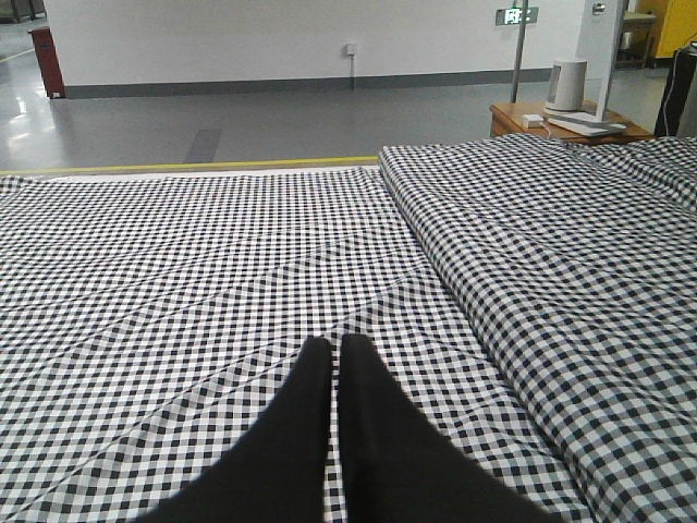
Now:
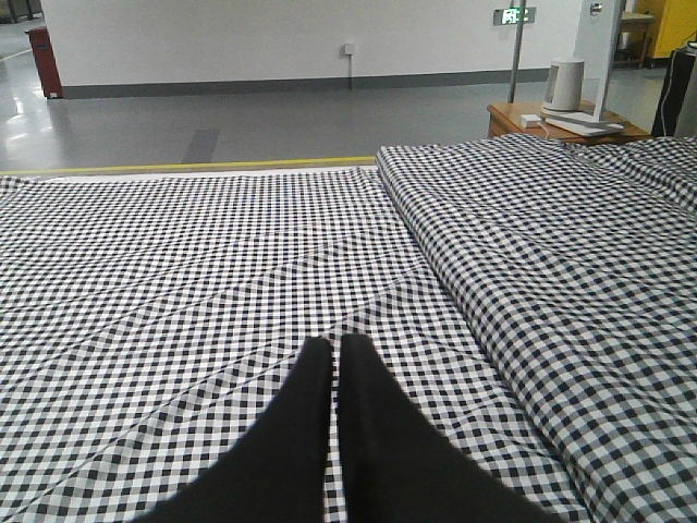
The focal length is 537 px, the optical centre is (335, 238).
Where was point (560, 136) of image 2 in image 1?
[562, 136]
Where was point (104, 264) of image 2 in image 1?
[106, 263]
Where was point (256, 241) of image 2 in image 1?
[258, 240]
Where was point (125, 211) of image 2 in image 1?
[128, 211]
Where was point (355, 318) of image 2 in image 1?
[357, 317]
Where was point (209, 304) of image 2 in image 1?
[212, 303]
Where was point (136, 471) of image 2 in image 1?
[139, 469]
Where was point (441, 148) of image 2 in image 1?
[443, 148]
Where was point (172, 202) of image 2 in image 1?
[175, 201]
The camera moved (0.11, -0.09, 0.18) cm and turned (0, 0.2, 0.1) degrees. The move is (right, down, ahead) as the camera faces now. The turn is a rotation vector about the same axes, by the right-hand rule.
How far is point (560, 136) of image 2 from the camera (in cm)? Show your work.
In image 1: (562, 136)
Lens distortion: small
With the camera's turn undone = (562, 136) rotated by (0, -0.2, -0.1) degrees = (560, 136)
Disparity in x = 560 − 560 = 0 px, too small to triangulate
Estimated depth ≈ 173.0 cm
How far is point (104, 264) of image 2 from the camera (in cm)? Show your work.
In image 1: (106, 263)
Lens distortion: small
With the camera's turn undone = (106, 263) rotated by (0, -0.2, -0.1) degrees = (104, 263)
Disparity in y = 263 − 264 = -1 px, too small to triangulate
Estimated depth ≈ 106.8 cm
